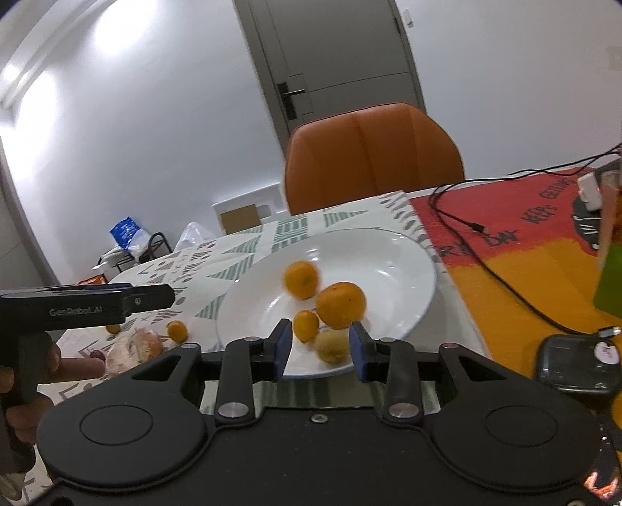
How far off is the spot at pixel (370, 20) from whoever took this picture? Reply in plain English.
Looks like 4.0 feet.
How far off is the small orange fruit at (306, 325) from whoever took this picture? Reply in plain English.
Looks like 0.8 feet.
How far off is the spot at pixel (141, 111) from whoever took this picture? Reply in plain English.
Looks like 4.7 feet.
